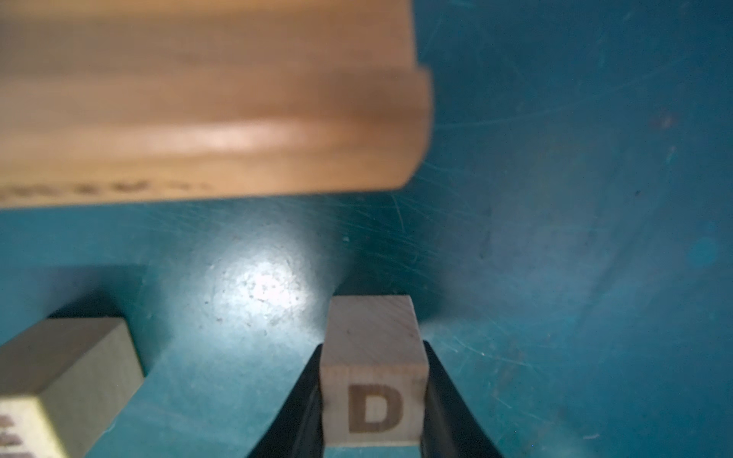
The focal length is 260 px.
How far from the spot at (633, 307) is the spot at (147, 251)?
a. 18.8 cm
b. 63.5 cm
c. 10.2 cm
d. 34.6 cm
a
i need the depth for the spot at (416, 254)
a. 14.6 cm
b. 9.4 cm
b
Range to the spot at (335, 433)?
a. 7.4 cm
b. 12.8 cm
a
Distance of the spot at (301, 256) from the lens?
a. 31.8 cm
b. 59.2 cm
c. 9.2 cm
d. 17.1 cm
c
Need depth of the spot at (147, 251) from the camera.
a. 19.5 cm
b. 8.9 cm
b
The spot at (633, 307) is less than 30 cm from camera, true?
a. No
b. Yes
b
